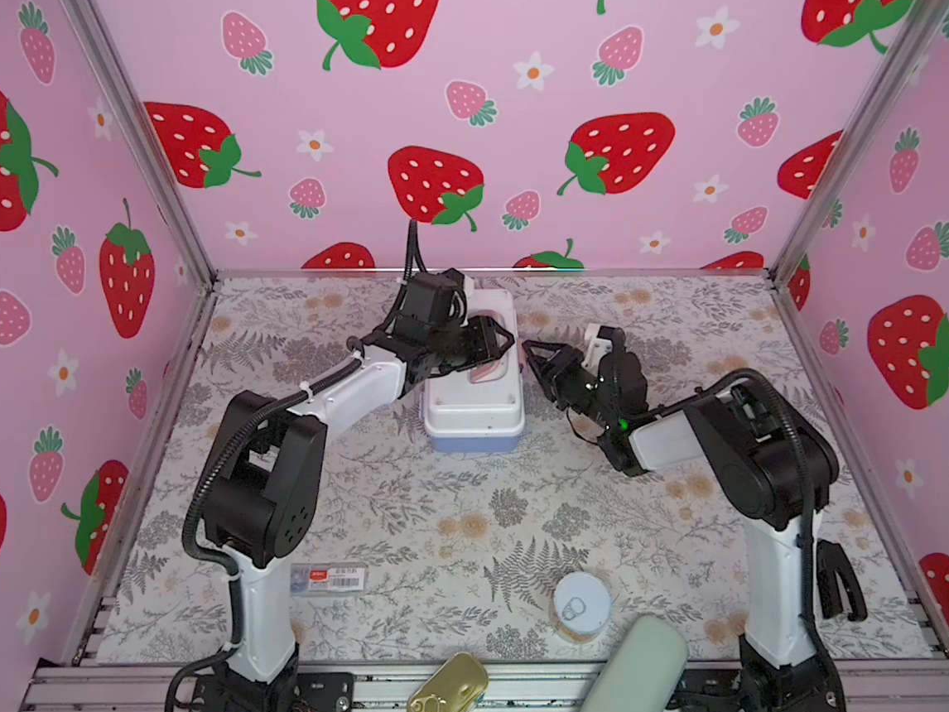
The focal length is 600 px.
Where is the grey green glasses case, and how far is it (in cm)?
(627, 701), 73.0 cm
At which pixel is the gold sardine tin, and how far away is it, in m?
(446, 698), 0.722 m
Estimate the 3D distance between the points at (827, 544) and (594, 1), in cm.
85.0
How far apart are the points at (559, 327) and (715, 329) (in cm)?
29.9
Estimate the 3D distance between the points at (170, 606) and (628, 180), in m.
1.006
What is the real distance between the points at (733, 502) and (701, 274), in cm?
76.2
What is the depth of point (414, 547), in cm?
89.0
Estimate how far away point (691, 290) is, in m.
1.217
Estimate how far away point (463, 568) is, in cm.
87.1
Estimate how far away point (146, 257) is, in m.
1.058
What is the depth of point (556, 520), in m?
0.918
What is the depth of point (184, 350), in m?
1.182
